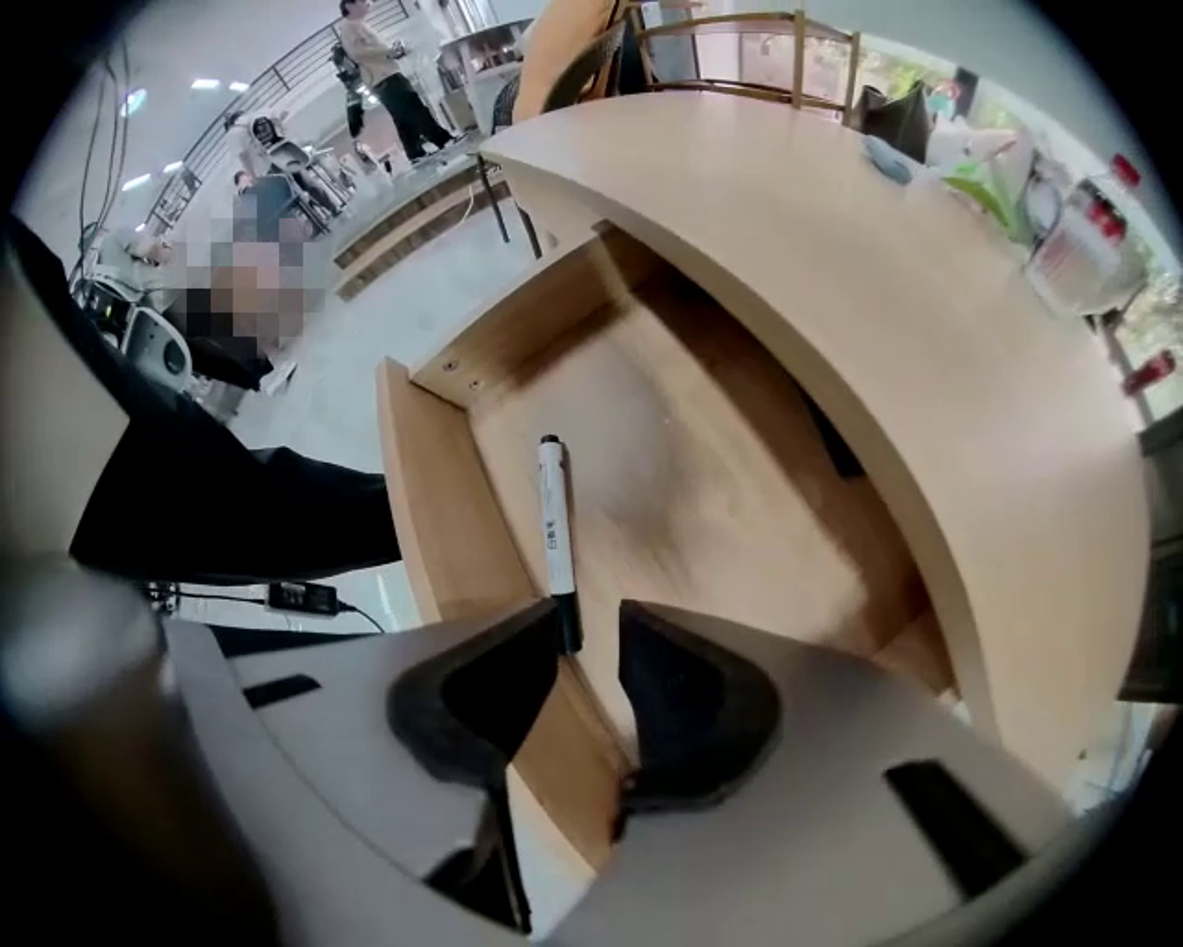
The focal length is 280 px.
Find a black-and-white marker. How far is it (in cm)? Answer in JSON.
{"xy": [551, 478], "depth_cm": 19.2}
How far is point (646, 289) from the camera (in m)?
0.21
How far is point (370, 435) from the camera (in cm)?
77.1
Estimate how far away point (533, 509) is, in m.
0.20
